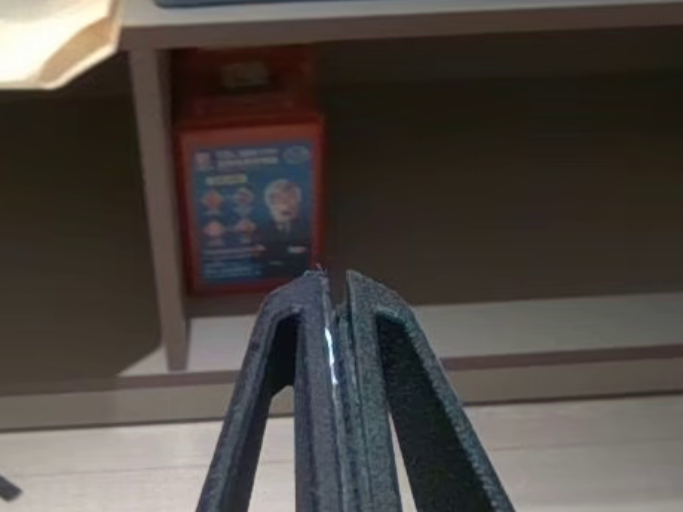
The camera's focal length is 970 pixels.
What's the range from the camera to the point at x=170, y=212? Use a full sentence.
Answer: Relative to the camera, the point at x=170, y=212 sits at a depth of 30.7 inches.
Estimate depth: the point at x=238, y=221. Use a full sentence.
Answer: The camera is separated from the point at x=238, y=221 by 36.3 inches.
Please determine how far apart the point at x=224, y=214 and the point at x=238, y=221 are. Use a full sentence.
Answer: The distance from the point at x=224, y=214 to the point at x=238, y=221 is 0.6 inches.
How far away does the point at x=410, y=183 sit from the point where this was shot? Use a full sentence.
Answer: The point at x=410, y=183 is at a depth of 44.3 inches.
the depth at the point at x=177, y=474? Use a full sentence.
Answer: In camera coordinates, the point at x=177, y=474 has a depth of 35.2 inches.
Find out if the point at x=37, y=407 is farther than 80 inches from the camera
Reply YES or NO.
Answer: NO
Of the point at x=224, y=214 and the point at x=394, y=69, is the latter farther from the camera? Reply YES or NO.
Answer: YES
